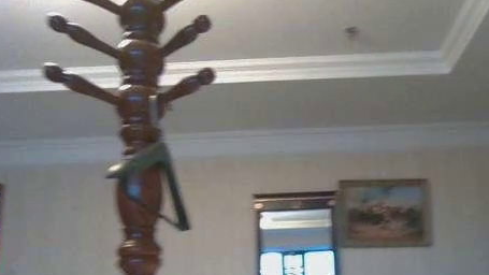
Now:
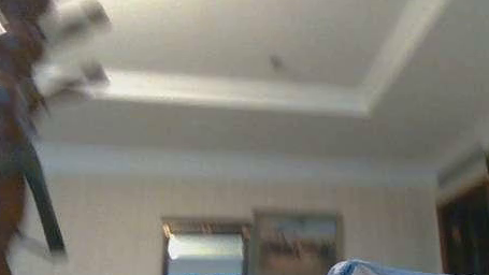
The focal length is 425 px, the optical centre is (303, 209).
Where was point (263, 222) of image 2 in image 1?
[349, 193]
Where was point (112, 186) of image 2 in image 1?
[206, 168]
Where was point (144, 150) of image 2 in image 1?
[232, 132]
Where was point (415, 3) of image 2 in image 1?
out of view
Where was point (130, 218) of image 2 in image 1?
[225, 197]
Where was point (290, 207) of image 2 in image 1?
[374, 176]
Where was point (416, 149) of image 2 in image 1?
out of view
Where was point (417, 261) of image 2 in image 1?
out of view
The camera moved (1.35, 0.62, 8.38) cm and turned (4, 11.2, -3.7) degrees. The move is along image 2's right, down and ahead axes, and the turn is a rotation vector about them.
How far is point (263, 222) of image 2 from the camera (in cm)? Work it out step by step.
In image 1: (349, 193)
Lens distortion: small
Corrected for the turn = (349, 193) rotated by (-4, -11.2, 3.7) degrees = (266, 223)
Parallax in x = 266 - 263 = 3 px, too small to triangulate
Estimated depth ≈ 374.4 cm
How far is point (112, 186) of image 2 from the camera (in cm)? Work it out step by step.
In image 1: (206, 168)
Lens distortion: small
Corrected for the turn = (206, 168) rotated by (-4, -11.2, 3.7) degrees = (116, 187)
Parallax in x = 116 - 112 = 4 px, too small to triangulate
Estimated depth ≈ 357.0 cm
